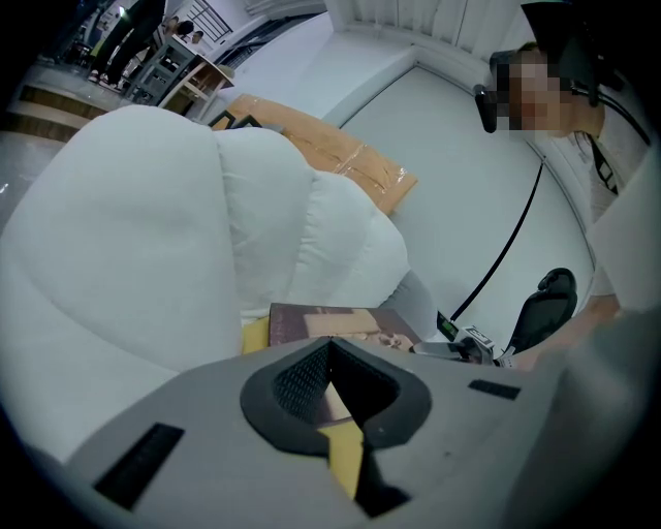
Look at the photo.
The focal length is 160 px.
Comparing the brown carton seen at column 332, row 155 and the book seen at column 340, row 323, the smaller distance from the camera belongs to the book.
Comparing point column 435, row 149 and point column 287, row 285, the smaller distance from the camera belongs to point column 287, row 285.
Comparing point column 375, row 267 and point column 214, row 215, the smaller distance from the camera belongs to point column 214, row 215.
Comparing point column 212, row 232 and point column 434, row 232, the smaller distance from the camera belongs to point column 212, row 232.
Taking depth into account, the book seen at column 340, row 323 and the brown carton seen at column 332, row 155 are 41.3 inches apart.
Seen from the camera, point column 253, row 197 lies at a depth of 7.4 inches.
Going straight from point column 375, row 267 to point column 253, row 197 covers 13.6 inches.
The segment joining point column 434, row 232 and point column 435, row 149 has a length of 27.6 inches.
